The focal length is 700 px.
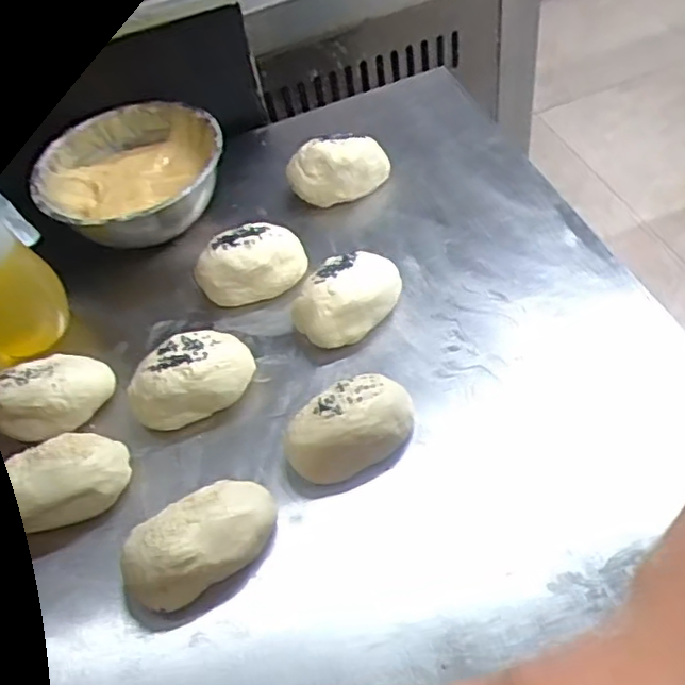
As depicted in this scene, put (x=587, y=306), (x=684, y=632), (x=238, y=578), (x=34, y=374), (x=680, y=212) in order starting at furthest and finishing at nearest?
(x=680, y=212) > (x=587, y=306) > (x=34, y=374) > (x=238, y=578) > (x=684, y=632)

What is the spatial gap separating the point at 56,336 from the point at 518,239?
408mm

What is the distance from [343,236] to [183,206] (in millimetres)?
143

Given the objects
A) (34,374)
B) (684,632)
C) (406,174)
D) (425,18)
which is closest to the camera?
(684,632)

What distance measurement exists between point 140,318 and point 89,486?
19.1 centimetres

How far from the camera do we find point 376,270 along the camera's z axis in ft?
1.761

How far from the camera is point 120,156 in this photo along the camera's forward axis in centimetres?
68.9

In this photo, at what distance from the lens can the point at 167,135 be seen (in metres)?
0.683

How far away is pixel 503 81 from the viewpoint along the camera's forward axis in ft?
3.000

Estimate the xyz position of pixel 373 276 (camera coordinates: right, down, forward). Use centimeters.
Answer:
(2.4, -5.1, 53.2)

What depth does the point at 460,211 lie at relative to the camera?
61.2cm

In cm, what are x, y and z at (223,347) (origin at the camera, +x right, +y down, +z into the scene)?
(-8.8, 0.4, 51.6)

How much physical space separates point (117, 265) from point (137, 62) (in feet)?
0.655

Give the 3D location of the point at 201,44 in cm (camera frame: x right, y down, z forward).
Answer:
(-13.0, -27.4, 64.2)

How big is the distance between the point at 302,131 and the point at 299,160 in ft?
0.374

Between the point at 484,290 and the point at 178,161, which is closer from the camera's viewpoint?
the point at 484,290

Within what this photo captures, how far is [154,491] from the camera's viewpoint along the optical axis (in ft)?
1.605

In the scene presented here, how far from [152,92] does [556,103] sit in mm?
1639

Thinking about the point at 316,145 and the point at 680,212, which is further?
the point at 680,212

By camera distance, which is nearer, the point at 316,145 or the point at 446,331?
the point at 446,331

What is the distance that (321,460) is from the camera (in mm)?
454

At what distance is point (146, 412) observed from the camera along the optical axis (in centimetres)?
50.4

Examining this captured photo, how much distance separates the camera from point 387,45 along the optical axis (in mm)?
827
